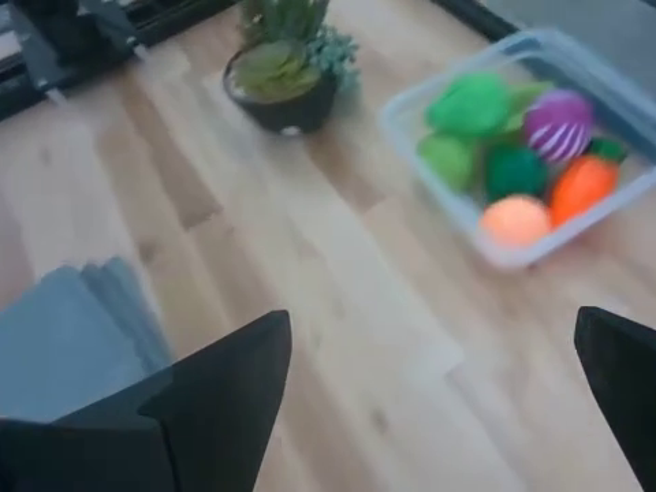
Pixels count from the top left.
How far in front of the end effector tip, along its axis, is the purple-and-white ribbed round toy near [559, 120]? (in meters)
Around 0.231 meters.
How far laterally do the gripper fingers have to travel to be aligned with the bright green toy near [468, 114]? (in meters)
0.045 meters right.
Depth to the bright green toy near [468, 114], please. (in meters)
Around 0.332 meters.
According to the camera on the gripper, do we move up or down to point at the purple-and-white ribbed round toy near [559, 120]?
Up.
Which way, up or down in the wrist camera picture, should the jaws move so they point straight at the bright green toy near [468, 114]?
Up.
